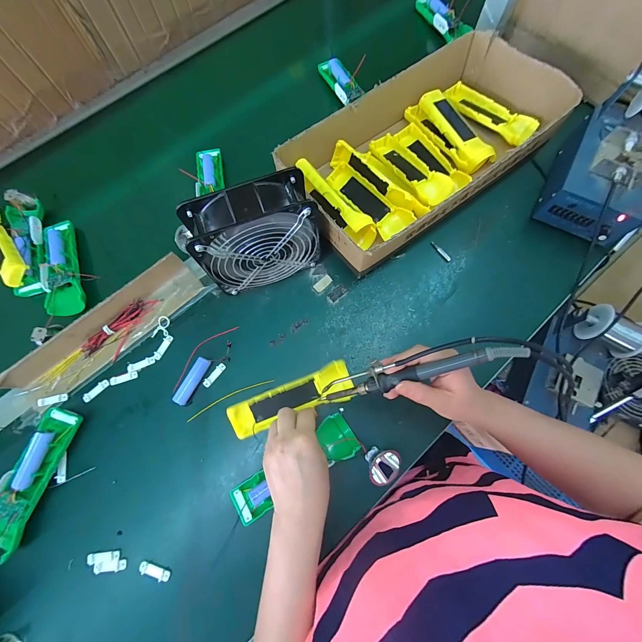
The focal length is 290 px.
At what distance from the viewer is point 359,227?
0.400 m

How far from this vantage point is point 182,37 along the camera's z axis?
623mm

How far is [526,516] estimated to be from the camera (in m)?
0.225

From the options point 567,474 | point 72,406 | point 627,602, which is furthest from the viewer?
point 72,406

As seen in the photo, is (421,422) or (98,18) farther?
(98,18)

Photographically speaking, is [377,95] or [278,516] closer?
[278,516]

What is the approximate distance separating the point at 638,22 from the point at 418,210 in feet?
1.455

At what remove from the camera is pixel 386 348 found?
1.357ft

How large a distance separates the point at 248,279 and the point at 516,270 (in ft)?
1.345

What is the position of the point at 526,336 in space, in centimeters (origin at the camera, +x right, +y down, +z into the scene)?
(29.5, 2.2, 41.6)

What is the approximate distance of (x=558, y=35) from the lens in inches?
20.33

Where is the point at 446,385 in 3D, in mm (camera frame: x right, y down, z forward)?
(125, 64, 288)

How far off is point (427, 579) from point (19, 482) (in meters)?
0.458

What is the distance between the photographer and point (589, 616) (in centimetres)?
16.8

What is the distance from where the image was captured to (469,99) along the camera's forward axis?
52.4cm

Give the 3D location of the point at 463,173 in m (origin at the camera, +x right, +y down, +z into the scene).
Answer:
(0.218, -0.227, 0.444)

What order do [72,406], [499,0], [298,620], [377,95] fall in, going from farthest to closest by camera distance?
[499,0], [377,95], [72,406], [298,620]

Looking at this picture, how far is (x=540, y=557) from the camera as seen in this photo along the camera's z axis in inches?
7.84

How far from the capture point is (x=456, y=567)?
8.18 inches

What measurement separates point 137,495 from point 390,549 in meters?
0.323

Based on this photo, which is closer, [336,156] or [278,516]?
[278,516]

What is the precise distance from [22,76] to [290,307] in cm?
62.8

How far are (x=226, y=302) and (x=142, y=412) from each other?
0.619 ft
